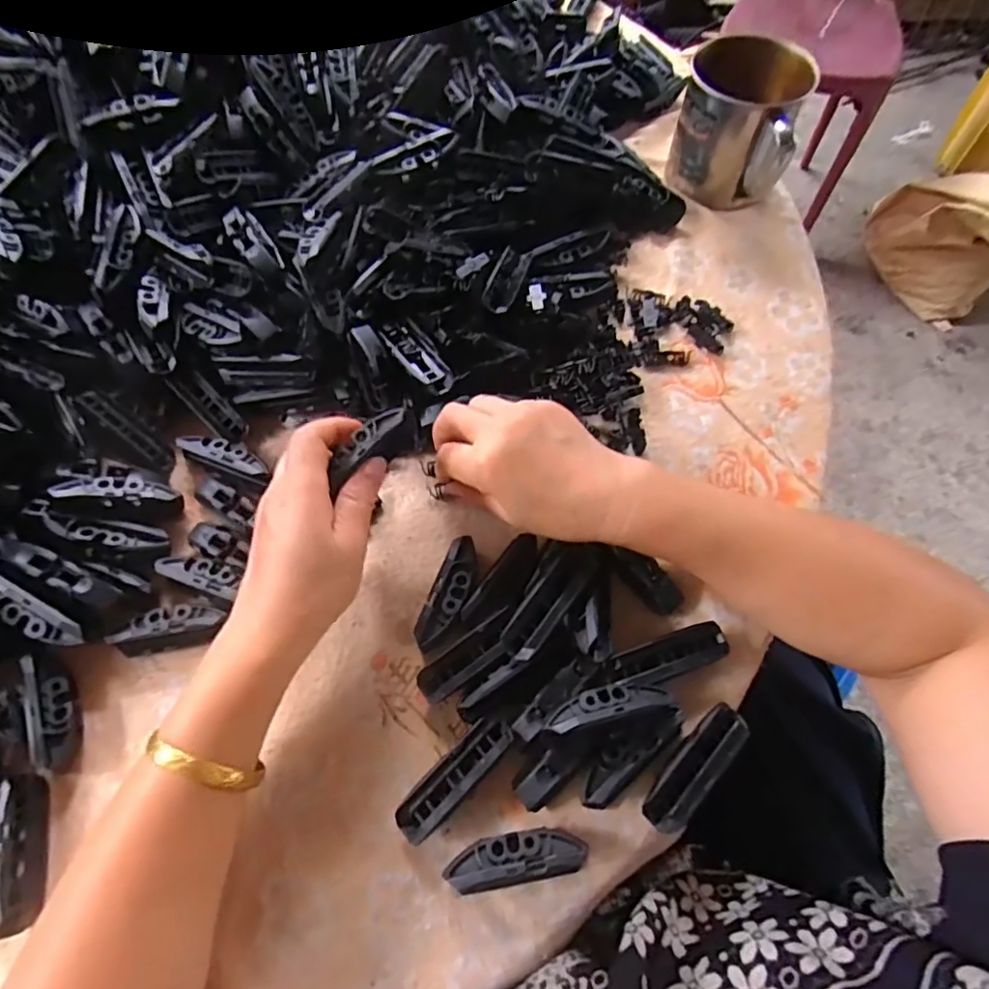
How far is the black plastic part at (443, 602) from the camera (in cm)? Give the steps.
Edge pixels: (473, 541), (422, 654)
Real size ≈ 7.5 cm
Size in the image = √((473 − 422)² + (654 − 541)²) = 124 px
Focal length ≈ 560 px
Depth = focal length × real size ÷ size in the image = 560 × 7.5 ÷ 124 = 33.9 cm
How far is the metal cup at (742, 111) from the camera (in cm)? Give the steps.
Edge pixels: (764, 36), (720, 210)
Real size ≈ 14.5 cm
Size in the image = √((764 − 720)² + (210 − 36)²) = 179 px
Depth = focal length × real size ÷ size in the image = 560 × 14.5 ÷ 179 = 45.4 cm
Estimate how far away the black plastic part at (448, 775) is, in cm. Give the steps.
Edge pixels: (506, 723), (402, 833)
Real size ≈ 8.1 cm
Size in the image = √((506 − 402)² + (833 − 723)²) = 151 px
Depth = focal length × real size ÷ size in the image = 560 × 8.1 ÷ 151 = 30.0 cm
